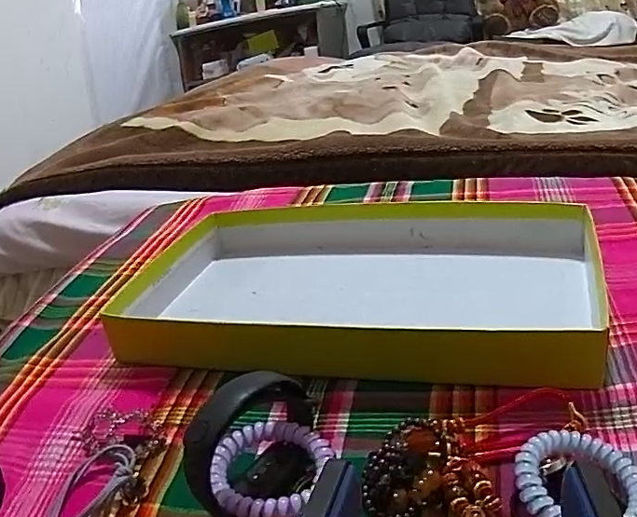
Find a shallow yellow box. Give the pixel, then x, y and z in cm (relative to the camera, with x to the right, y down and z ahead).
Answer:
(357, 350), at (1.8, 4.3, 26.6)

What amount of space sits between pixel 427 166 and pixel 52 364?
45.1 cm

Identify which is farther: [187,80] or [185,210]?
[187,80]

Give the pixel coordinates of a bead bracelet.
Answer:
(405, 470)

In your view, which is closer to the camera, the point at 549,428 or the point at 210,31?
the point at 549,428

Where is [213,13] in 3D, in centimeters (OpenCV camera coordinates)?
(-55.2, -116.7, 255.5)

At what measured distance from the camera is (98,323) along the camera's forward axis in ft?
1.273

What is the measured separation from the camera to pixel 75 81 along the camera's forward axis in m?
1.908

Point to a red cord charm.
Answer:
(506, 452)

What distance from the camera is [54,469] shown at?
25.5 cm

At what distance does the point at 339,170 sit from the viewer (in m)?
0.680

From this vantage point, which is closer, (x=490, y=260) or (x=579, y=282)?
(x=579, y=282)

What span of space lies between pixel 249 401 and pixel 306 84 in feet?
4.257

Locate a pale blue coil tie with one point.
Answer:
(582,452)

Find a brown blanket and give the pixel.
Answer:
(462,116)

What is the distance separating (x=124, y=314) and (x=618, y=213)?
35.5 centimetres

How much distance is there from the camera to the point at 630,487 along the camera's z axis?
173 millimetres

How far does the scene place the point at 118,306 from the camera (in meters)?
0.341

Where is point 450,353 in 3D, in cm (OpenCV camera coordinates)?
(5.9, 4.2, 24.9)

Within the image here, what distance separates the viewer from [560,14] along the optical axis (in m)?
2.324

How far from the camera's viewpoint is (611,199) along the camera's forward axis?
415 millimetres

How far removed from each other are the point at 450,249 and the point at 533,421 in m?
0.172

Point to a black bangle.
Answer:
(247,398)
